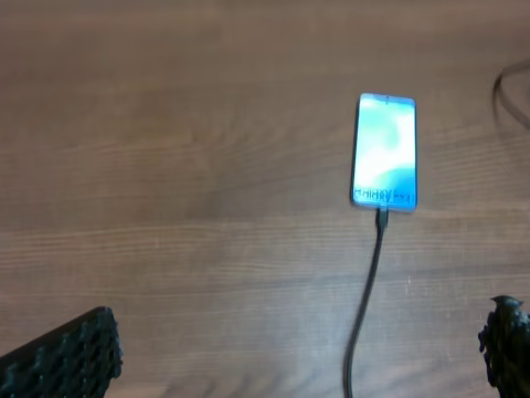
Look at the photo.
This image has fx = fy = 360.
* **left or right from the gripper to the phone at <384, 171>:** Right.
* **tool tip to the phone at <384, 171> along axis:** 0.327 m.
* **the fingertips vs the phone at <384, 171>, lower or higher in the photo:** Lower.
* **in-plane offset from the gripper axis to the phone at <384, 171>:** Right 0.110 m, down 0.086 m.
